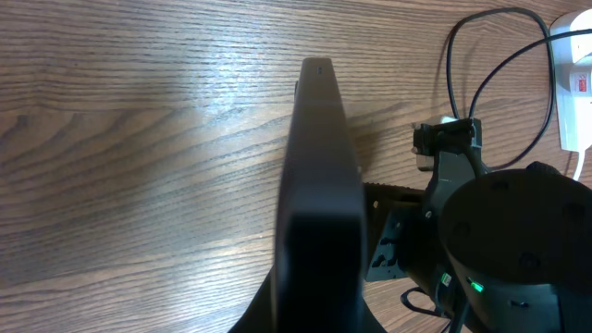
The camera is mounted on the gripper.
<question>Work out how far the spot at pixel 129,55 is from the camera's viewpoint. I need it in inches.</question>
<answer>8.5 inches</answer>
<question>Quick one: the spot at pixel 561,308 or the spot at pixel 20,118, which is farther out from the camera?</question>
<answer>the spot at pixel 20,118</answer>
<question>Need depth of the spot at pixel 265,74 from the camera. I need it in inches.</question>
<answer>10.2 inches</answer>
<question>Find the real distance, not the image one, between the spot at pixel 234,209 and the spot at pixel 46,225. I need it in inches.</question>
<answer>5.4 inches</answer>
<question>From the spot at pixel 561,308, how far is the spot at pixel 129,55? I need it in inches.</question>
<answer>10.8 inches</answer>
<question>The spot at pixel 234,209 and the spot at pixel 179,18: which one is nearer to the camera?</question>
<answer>the spot at pixel 179,18</answer>
